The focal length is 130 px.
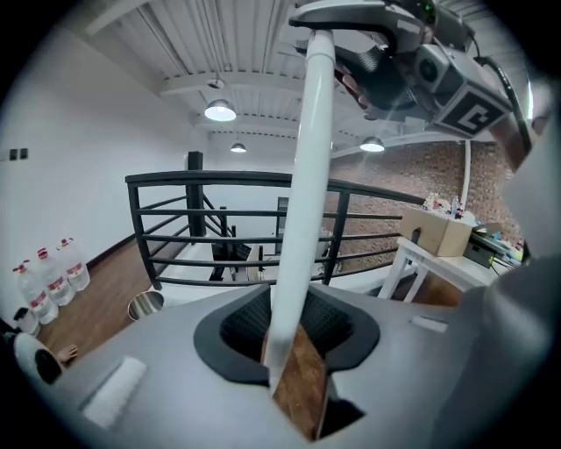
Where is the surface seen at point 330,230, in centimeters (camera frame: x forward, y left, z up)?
(622.0, -242.6, -47.1)

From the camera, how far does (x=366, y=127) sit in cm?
325.3

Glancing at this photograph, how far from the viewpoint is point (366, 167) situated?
396.4cm

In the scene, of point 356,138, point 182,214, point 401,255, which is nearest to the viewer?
point 401,255

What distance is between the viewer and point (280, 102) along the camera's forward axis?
269.6 centimetres

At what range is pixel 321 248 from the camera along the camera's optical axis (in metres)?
6.533

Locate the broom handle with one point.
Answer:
(303, 174)

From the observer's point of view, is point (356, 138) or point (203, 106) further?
point (356, 138)

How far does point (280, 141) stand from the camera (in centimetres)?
540.3

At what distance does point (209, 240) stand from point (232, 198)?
531.4 centimetres

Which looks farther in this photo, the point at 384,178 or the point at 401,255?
the point at 384,178

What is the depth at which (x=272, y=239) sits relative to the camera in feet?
2.767

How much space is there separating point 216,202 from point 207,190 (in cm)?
65.8

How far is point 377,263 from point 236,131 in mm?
7127

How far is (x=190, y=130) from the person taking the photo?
3.016m

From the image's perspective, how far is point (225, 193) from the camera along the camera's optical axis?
217.42 inches

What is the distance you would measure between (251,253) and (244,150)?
11.204ft

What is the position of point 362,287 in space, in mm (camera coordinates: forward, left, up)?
(1103, -800, -658)
